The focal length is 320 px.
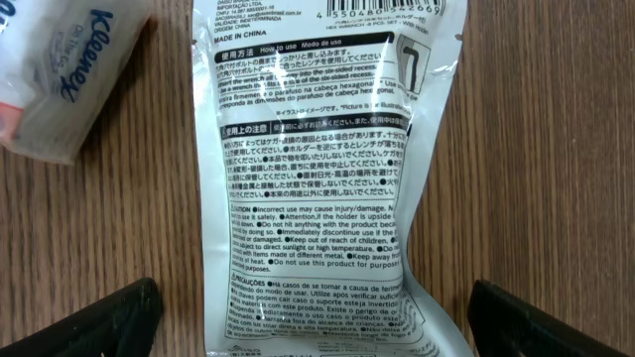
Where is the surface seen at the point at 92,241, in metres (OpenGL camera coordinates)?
(-0.067, -0.019, -0.097)

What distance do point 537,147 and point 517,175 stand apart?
0.038ft

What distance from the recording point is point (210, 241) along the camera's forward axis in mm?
92

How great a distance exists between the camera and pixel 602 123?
10.8cm

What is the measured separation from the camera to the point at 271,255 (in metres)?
0.084

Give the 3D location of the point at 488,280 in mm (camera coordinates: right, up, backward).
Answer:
(58, -34, -106)

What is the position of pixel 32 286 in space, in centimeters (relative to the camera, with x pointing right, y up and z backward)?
(-8.5, -3.3, -9.7)

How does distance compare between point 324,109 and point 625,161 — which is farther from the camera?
point 625,161

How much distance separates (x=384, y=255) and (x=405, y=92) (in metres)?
0.041

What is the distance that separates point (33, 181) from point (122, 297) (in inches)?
2.00

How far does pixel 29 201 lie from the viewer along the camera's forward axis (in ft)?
0.315

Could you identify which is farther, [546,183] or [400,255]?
[546,183]

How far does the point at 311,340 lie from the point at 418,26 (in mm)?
87

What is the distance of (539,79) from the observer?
106 mm

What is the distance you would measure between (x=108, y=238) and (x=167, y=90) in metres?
0.048

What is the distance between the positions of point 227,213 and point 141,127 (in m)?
0.039

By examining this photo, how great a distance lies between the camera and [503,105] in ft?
0.346

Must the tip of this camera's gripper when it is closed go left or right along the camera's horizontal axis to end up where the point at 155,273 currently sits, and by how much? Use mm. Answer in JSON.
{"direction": "left", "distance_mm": 49}

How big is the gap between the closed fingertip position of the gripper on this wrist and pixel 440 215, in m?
0.048

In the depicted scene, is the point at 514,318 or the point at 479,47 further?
the point at 479,47

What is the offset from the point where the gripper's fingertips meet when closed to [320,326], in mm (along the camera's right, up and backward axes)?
(2, -4, 12)

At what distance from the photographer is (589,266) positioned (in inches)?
4.25

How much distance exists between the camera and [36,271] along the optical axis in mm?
96

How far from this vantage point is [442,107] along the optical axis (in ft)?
0.292
